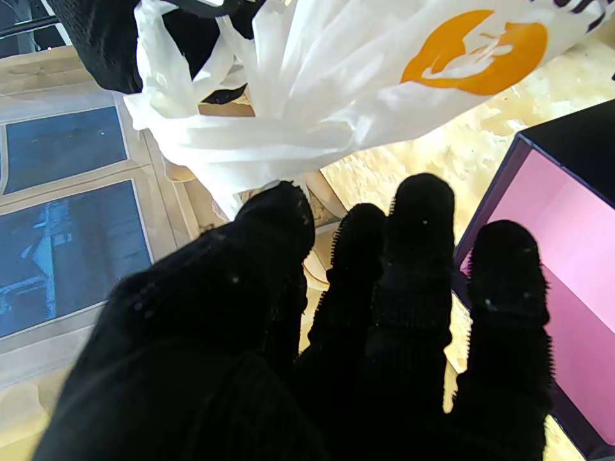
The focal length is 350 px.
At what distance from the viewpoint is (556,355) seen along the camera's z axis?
218 mm

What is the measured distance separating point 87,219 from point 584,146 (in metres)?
0.630

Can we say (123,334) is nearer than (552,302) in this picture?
Yes

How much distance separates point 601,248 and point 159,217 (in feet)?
1.798

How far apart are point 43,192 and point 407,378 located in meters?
0.708

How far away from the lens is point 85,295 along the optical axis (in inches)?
18.94

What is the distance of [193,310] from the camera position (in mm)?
61

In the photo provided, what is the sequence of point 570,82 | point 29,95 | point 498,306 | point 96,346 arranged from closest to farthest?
point 96,346 → point 498,306 → point 570,82 → point 29,95

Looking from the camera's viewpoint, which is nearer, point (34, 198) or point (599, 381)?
point (599, 381)

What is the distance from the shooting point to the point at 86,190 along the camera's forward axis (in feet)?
1.967

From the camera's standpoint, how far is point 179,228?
1.817 ft

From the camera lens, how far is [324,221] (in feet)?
1.953

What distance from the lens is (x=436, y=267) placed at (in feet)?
0.364

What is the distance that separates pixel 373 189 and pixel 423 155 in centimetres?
12.7

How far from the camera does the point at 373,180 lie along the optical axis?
0.468 m

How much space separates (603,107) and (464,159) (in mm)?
138

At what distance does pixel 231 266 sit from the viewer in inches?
2.74

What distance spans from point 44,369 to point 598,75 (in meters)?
0.593

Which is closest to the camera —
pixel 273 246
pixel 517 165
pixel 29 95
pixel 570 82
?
pixel 273 246

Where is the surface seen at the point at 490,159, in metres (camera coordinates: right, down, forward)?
(0.143, -0.055, 0.278)

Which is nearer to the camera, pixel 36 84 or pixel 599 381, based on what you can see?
pixel 599 381

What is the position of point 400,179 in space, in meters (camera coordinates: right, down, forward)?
(0.107, -0.058, 0.407)

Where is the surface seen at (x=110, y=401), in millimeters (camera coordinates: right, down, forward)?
(-27, 24, 47)
